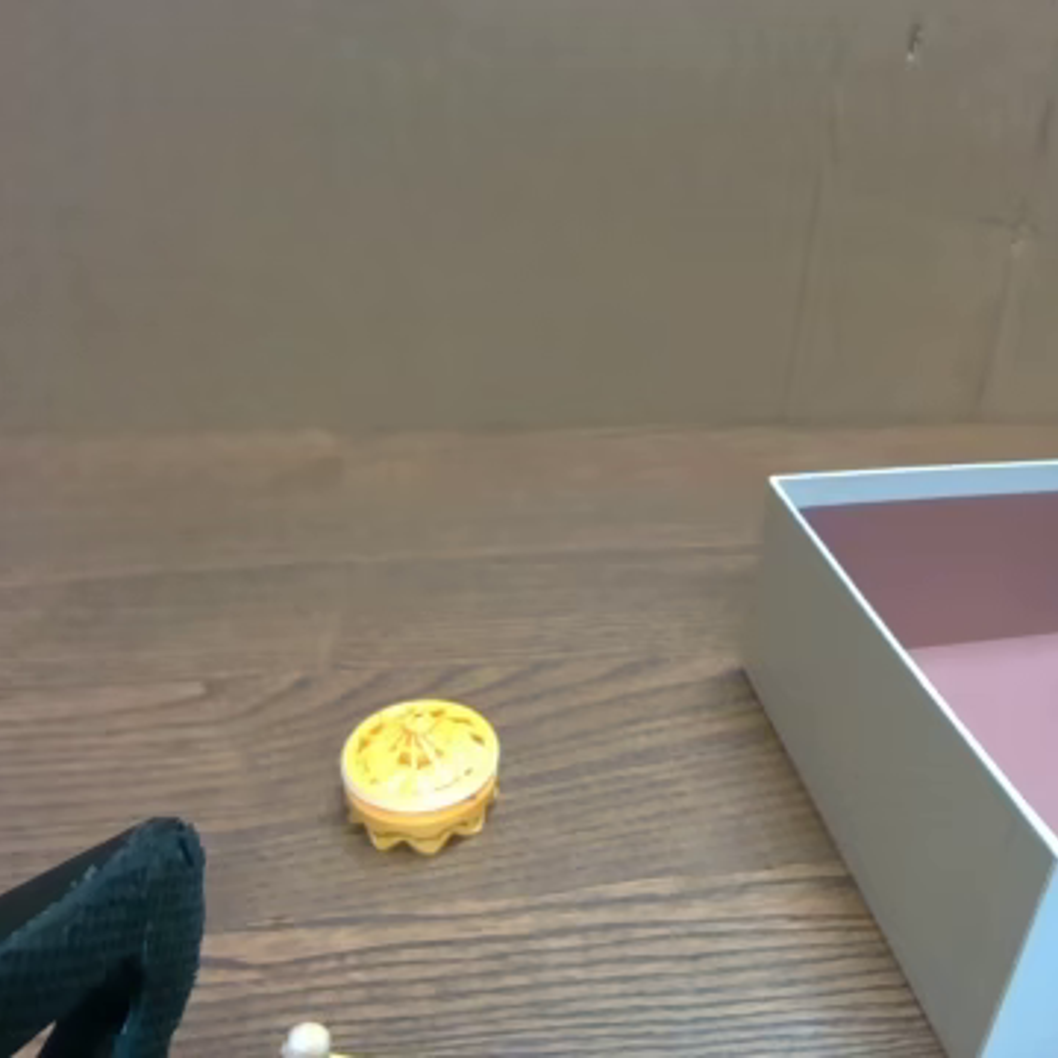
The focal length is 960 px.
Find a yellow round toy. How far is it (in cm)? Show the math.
Location: (421, 771)
Opposite edges: (342, 777), (498, 777)
Size in the image = 498 - 342 = 156 px
Real size ~ 5.0 cm
Depth = focal length * real size / size in the image = 960 * 5.0 / 156 = 30.8 cm
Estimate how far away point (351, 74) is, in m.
0.499
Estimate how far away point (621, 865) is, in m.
0.314
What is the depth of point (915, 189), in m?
0.588
